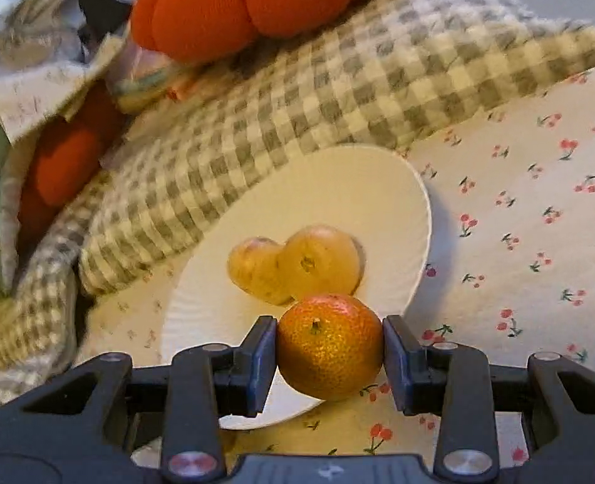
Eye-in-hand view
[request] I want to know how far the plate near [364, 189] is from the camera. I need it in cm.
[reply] 31.0
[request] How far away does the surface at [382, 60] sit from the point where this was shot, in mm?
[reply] 356
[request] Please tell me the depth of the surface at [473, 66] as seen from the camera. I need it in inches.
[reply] 12.5
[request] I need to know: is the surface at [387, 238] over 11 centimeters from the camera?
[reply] Yes.
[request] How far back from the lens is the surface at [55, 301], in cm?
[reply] 50.6
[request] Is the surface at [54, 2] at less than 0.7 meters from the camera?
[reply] No.
